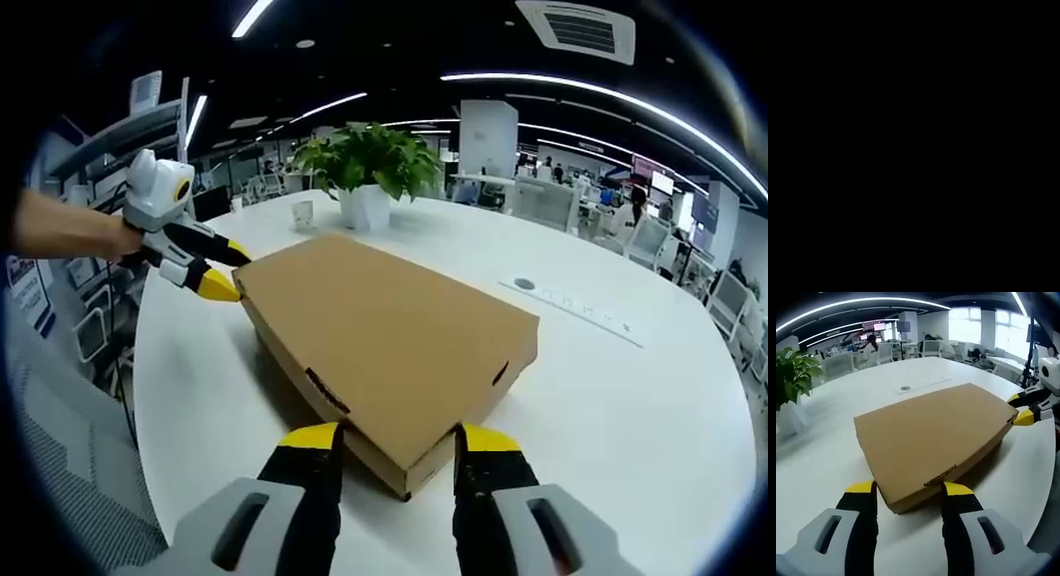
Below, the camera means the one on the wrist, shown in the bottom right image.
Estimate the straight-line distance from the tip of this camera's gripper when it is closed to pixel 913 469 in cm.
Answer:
1.2

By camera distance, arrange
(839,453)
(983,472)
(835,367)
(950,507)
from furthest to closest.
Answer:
(835,367) → (839,453) → (983,472) → (950,507)

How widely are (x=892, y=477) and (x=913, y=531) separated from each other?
108mm

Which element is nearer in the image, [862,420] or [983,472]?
[862,420]

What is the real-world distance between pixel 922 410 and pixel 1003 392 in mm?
526

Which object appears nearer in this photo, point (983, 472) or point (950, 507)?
point (950, 507)

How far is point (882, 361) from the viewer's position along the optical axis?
86.81 inches

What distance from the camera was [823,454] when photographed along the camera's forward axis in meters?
0.24

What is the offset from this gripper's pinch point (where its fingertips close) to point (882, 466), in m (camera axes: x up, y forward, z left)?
(0.009, 0.005, 0.026)

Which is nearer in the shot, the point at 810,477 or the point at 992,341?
the point at 810,477

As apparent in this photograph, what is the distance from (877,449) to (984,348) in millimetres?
5274

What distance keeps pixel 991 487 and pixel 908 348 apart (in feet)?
16.40

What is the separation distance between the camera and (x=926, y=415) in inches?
7.58

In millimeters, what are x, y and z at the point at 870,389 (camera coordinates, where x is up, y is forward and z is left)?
(197, 501, 208)

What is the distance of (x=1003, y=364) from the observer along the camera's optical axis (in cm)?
150.9

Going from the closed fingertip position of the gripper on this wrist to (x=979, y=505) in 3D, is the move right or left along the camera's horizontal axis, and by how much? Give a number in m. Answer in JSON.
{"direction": "right", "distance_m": 0.055}

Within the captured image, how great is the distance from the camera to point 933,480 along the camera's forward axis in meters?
0.12

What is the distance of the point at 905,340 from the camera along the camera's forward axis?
10.610 ft

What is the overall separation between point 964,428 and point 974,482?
0.11 metres

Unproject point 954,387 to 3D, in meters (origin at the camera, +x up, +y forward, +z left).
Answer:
(0.103, 0.265, -0.086)

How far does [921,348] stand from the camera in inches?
103.22

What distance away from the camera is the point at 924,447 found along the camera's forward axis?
0.489ft

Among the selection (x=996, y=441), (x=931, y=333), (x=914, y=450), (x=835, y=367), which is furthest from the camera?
(x=931, y=333)

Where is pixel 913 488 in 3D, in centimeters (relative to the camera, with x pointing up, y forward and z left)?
(-5.2, 11.2, 0.3)

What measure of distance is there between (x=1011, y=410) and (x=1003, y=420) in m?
0.06

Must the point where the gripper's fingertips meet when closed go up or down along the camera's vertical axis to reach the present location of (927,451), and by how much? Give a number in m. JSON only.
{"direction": "up", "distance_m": 0.025}

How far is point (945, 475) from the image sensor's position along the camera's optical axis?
4.89 inches
